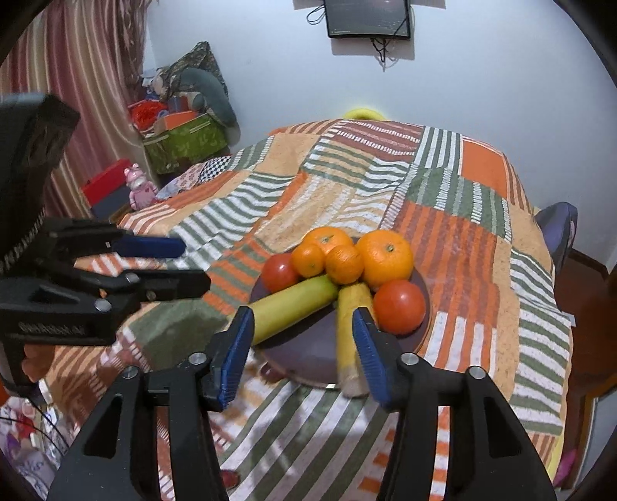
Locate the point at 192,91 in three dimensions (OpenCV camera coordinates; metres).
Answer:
(-0.696, -1.045, 1.134)

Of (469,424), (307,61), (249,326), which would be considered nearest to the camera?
(469,424)

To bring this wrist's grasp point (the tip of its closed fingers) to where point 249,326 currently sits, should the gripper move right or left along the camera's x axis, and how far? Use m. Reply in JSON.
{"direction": "left", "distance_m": 0.025}

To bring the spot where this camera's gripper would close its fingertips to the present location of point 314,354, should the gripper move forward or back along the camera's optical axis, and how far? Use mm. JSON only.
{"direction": "forward", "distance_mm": 78}

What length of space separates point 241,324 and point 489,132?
1.319m

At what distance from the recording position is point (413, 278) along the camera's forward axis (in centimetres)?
24.0

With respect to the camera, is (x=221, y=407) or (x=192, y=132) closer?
(x=221, y=407)

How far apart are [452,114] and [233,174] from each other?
105.9 centimetres

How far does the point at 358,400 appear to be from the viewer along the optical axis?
16.9 centimetres

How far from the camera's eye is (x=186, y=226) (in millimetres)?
367

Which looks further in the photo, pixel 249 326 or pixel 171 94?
pixel 171 94

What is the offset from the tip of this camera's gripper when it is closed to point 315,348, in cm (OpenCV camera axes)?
(1.2, 5.1, 8.3)

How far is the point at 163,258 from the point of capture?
15.9 cm

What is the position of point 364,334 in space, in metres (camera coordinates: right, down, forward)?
(0.027, 0.034, 0.095)

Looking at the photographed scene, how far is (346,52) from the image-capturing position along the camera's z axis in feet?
2.756

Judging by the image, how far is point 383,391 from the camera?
0.214 ft

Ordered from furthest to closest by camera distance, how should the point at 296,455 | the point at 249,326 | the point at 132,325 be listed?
the point at 132,325
the point at 296,455
the point at 249,326

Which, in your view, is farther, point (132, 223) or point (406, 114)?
point (406, 114)

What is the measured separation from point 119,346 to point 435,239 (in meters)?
0.434

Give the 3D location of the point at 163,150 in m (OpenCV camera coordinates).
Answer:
(-0.875, -0.669, 1.221)

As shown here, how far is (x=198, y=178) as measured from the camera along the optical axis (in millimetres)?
901

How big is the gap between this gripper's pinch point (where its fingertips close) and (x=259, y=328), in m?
0.074

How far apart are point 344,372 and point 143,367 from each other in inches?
8.67

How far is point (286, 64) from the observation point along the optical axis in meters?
1.000

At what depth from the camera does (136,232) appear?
34.6 centimetres

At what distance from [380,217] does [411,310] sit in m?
0.176

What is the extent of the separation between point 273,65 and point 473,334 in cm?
147.1
